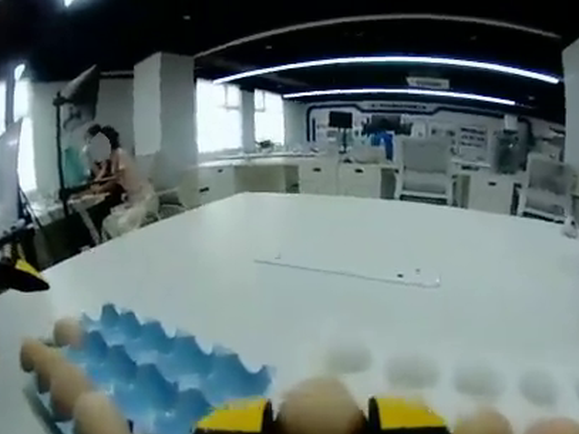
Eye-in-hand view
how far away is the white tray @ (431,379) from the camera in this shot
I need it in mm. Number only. 172
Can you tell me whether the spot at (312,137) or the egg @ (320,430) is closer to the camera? egg @ (320,430)
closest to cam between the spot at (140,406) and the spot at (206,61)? spot at (140,406)
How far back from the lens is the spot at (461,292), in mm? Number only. 349
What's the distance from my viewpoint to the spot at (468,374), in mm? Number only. 167
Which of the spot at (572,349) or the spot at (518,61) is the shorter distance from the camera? spot at (572,349)
